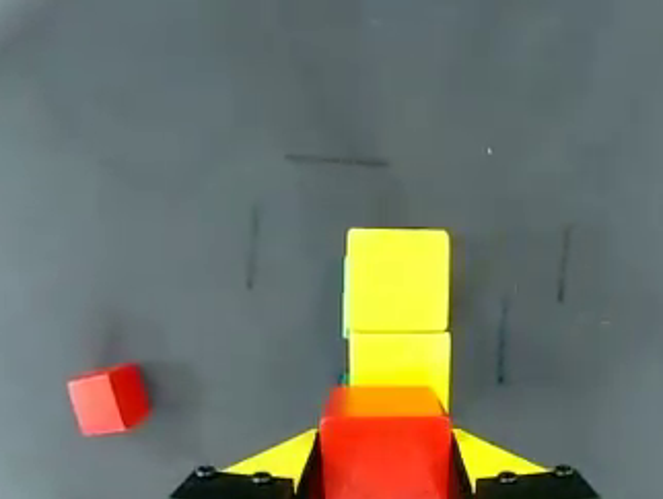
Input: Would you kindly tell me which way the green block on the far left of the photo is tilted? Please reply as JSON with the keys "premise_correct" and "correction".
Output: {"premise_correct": false, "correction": "The block on the far left is red, not green."}
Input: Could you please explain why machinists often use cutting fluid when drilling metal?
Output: Cutting fluid cools and lubricates the drill bit, which helps it cut cleanly and last longer.
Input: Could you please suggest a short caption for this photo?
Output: Robot gripper handling coloured blocks
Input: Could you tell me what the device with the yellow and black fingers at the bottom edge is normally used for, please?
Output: Gripping and moving objects
Input: what is distance of the red cube at (384, 444) to the camera
Use centimetres.
Output: 9.4
